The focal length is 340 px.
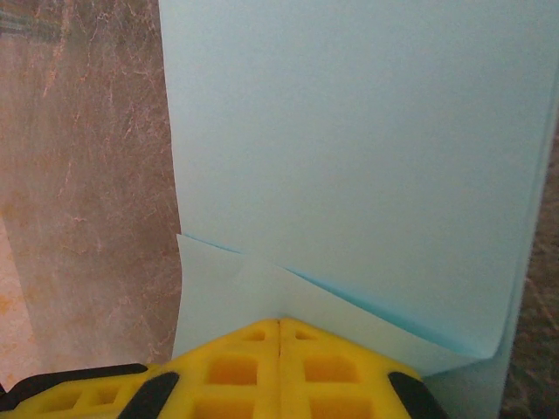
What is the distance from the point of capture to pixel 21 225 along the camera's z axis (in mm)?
372

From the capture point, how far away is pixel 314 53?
0.229 ft

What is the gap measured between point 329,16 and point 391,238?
4.5 centimetres

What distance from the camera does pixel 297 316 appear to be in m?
0.089

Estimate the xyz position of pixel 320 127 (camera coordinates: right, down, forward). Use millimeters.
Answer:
(8, -17, 72)

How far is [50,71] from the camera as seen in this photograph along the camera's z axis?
0.191 metres

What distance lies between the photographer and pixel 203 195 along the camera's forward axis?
0.108 m

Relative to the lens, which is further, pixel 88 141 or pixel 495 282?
pixel 88 141

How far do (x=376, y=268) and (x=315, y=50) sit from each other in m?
0.046

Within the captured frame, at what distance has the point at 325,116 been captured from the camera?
7.1 centimetres

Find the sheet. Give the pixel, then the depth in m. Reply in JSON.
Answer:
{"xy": [349, 131], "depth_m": 0.068}

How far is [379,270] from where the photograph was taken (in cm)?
6.9

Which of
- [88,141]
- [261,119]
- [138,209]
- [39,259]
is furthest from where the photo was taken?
[39,259]

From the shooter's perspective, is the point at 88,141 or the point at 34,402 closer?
the point at 34,402

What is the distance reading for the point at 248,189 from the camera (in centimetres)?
9.3

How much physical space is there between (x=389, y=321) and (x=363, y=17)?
0.059m

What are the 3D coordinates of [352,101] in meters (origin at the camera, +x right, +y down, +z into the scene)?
(0.013, -0.020, 0.066)

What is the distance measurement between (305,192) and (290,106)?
20mm
